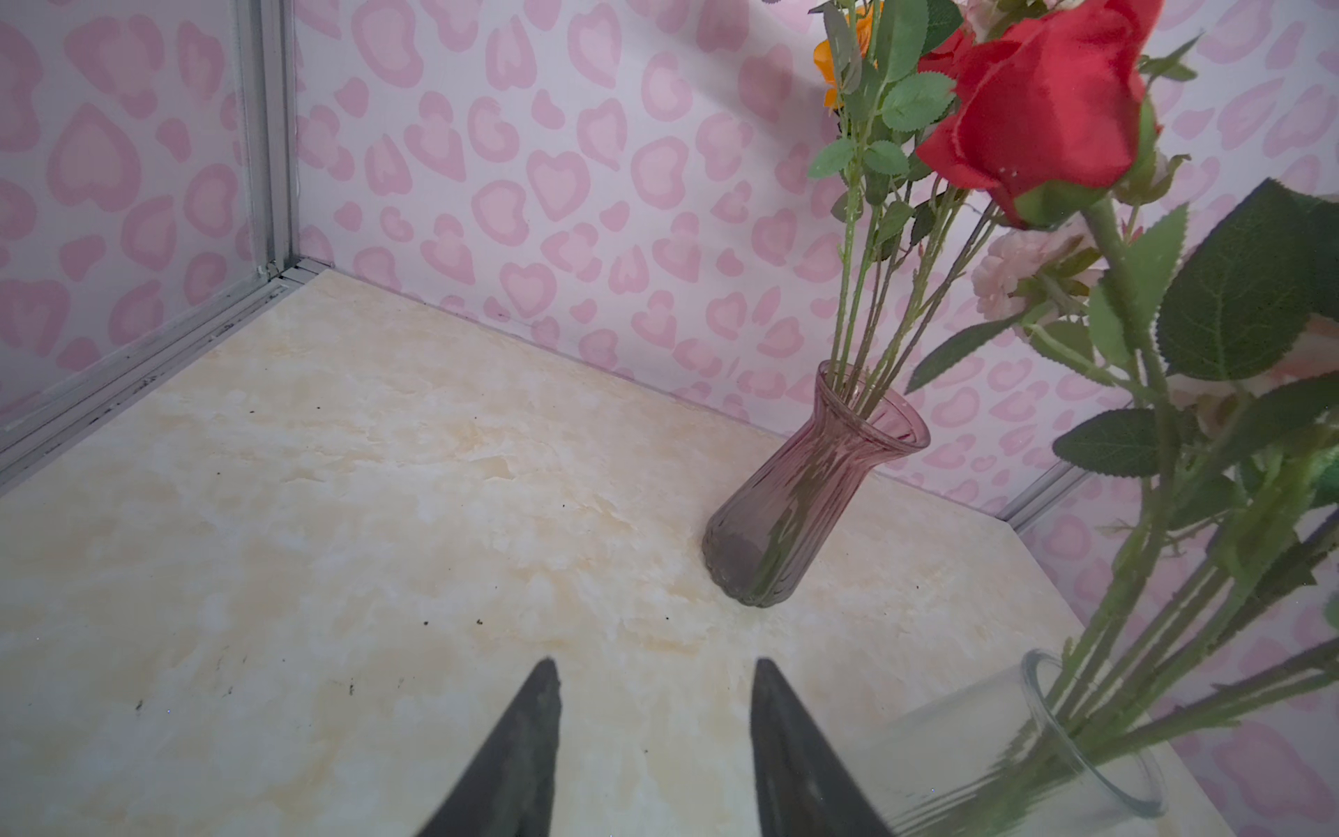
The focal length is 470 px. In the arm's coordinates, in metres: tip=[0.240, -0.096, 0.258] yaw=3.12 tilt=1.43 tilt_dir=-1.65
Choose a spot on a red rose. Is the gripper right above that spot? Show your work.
Red rose: pixel (1043, 123)
Spot straight below the gripper: below the picture
Gap right in the picture ≈ 0.065 m
Gap up in the picture ≈ 0.098 m
Picture right, in the arm's axes = (cos(yaw), sin(yaw)) = (cos(3.12), sin(3.12)) = (-1.000, 0.022)
Picture up, in the arm's axes = (-sin(yaw), cos(yaw)) = (-0.022, -1.000)
Move = gap right · picture right + gap up · picture up = 0.065 · (-1.000, 0.022) + 0.098 · (-0.022, -1.000) = (-0.067, -0.097) m
Goal = tip + move = (0.240, -0.096) + (-0.067, -0.097) = (0.173, -0.193) m
Length of the move = √((-0.067)² + (-0.097)²) = 0.118 m
Lined up (within 0.02 m)? 0.118 ≥ 0.02, so no
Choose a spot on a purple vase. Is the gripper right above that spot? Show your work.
Purple vase: pixel (769, 527)
Spot straight below the gripper: below the picture
Gap right in the picture ≈ 0.189 m
Gap up in the picture ≈ 0.239 m
Picture right, in the arm's axes = (cos(yaw), sin(yaw)) = (cos(3.12), sin(3.12)) = (-1.000, 0.022)
Picture up, in the arm's axes = (-sin(yaw), cos(yaw)) = (-0.022, -1.000)
Move = gap right · picture right + gap up · picture up = 0.189 · (-1.000, 0.022) + 0.239 · (-0.022, -1.000) = (-0.194, -0.235) m
Goal = tip + move = (0.240, -0.096) + (-0.194, -0.235) = (0.046, -0.331) m
Length of the move = √((-0.194)² + (-0.235)²) = 0.305 m
Lined up (within 0.02 m)? 0.305 ≥ 0.02, so no
